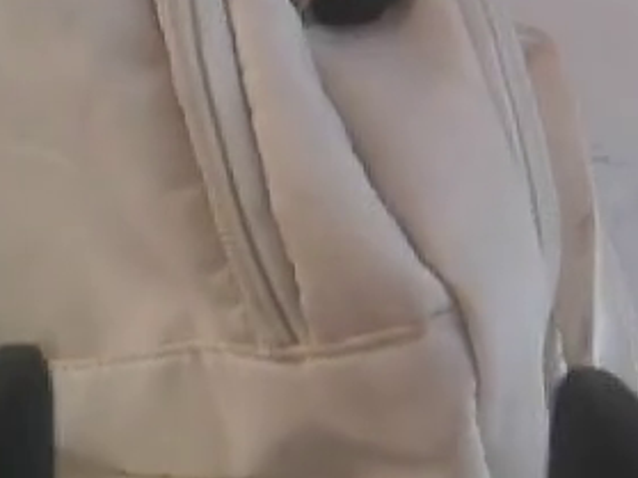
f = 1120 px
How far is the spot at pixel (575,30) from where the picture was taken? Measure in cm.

About 43.8 cm

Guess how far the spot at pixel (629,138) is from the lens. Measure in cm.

About 41.3 cm

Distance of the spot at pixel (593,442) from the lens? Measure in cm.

About 10.5 cm

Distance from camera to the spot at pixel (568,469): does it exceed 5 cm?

Yes

